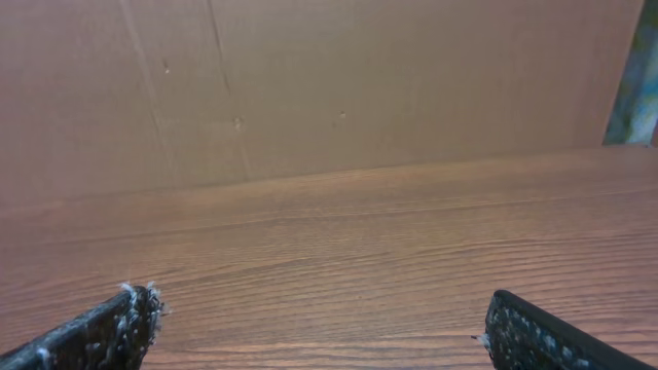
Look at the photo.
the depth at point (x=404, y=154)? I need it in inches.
About 24.7 in.
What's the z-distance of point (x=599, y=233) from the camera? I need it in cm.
It's about 38.7 cm away.
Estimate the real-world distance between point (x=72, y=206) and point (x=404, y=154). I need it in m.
approx 0.645 m
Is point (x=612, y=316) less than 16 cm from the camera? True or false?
False.
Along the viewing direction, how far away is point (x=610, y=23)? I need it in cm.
Estimated at 53.1 cm.
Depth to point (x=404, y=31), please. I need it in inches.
Approximately 21.2 in.
